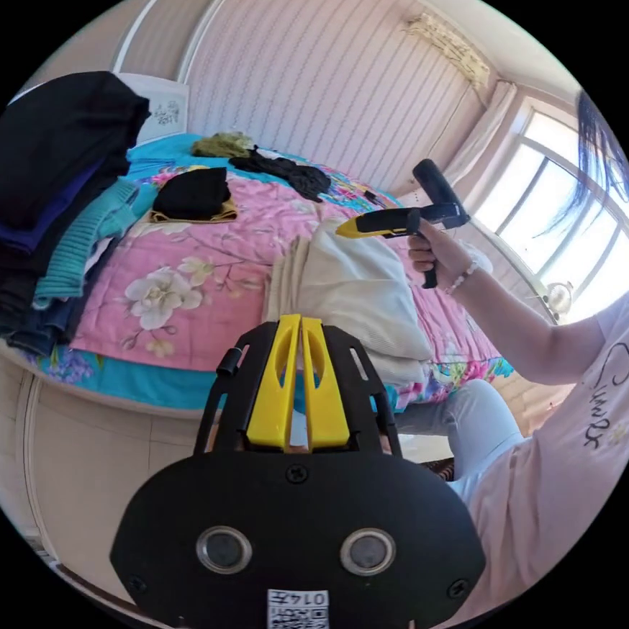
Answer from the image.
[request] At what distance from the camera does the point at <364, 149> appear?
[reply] 174.0 cm.
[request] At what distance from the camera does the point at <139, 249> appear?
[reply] 33.1 cm.
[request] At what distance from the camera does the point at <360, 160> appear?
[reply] 184.9 cm.
